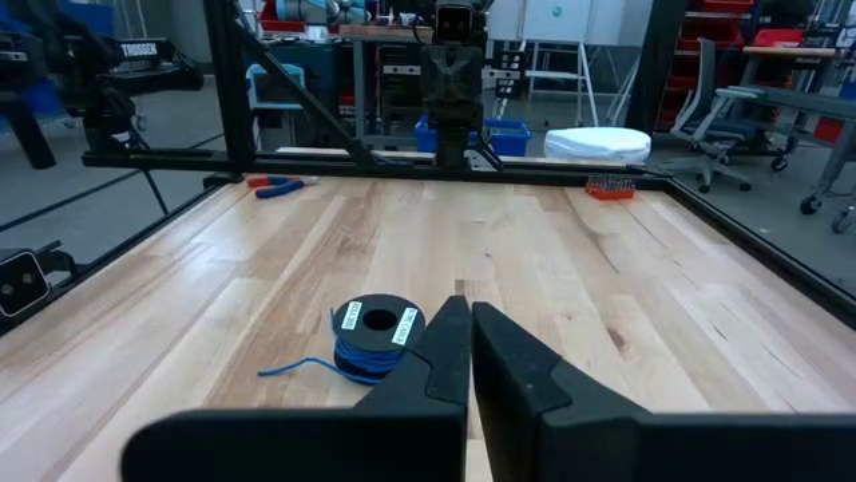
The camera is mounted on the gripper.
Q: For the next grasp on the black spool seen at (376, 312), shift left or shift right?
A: It's left for the black spool seen at (376, 312).
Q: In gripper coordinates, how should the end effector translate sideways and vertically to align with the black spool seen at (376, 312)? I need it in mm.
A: Shift 51 mm to the left and 108 mm down.
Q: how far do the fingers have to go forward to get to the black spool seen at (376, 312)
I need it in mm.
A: Still 192 mm.
